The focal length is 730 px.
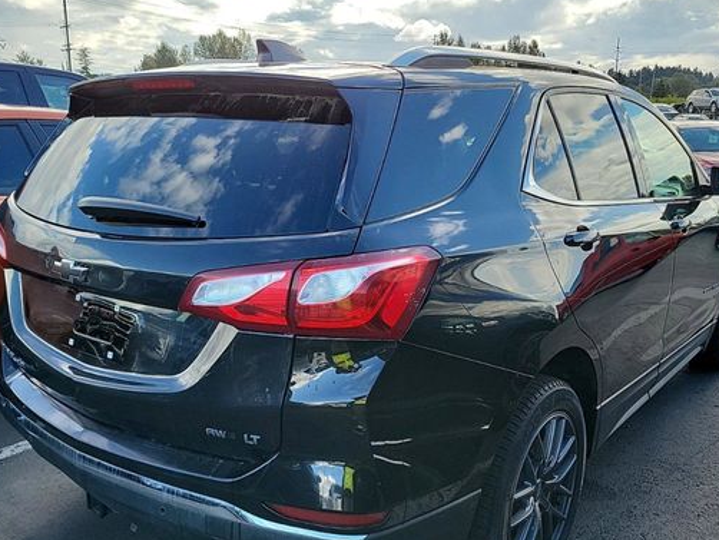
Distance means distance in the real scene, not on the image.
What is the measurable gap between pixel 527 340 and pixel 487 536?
617 millimetres

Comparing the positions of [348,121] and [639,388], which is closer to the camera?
[348,121]

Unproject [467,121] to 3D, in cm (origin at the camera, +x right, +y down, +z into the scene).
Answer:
(35, -47, 232)

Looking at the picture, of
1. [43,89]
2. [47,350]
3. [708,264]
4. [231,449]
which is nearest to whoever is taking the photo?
[231,449]

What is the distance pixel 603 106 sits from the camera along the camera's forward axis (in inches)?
126

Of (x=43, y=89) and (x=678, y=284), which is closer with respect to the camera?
(x=678, y=284)

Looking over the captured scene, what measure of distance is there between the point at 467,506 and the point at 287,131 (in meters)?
1.21

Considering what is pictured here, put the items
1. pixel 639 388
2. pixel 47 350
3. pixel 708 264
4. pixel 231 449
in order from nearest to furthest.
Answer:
pixel 231 449
pixel 47 350
pixel 639 388
pixel 708 264

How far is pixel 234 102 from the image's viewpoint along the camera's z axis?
7.28ft

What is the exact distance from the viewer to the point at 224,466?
6.33ft

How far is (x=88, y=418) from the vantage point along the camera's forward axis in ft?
7.39

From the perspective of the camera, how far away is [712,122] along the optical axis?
47.7ft

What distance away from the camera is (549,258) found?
7.87ft

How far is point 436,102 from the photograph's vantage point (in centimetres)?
224

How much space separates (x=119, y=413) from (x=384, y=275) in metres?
0.90

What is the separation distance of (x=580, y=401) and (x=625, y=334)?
15.3 inches

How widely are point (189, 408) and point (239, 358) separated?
0.73 feet

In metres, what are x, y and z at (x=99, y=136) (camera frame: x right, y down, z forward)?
(-0.89, -0.45, 2.54)

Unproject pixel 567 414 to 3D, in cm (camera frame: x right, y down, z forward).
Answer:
(75, 52, 260)

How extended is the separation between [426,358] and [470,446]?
34 cm

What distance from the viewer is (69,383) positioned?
7.47 ft

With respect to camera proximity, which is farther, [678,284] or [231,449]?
[678,284]

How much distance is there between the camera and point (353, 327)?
1803 millimetres
